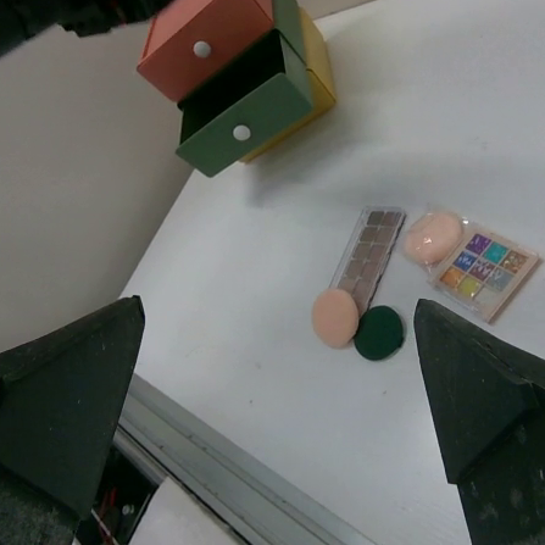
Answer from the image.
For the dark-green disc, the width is 5 centimetres.
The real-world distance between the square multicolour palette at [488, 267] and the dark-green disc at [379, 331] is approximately 11 centimetres.
